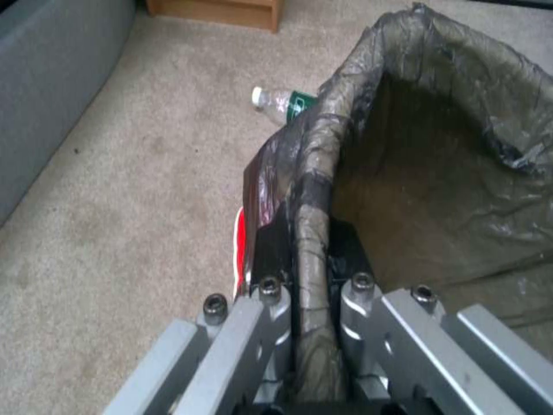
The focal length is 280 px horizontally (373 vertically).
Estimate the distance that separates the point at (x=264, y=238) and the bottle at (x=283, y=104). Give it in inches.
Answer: Approximately 21 inches.
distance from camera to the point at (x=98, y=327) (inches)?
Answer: About 17 inches from the camera.
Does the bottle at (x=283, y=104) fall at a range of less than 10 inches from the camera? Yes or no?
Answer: no
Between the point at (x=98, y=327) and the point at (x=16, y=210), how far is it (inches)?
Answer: They're about 10 inches apart.
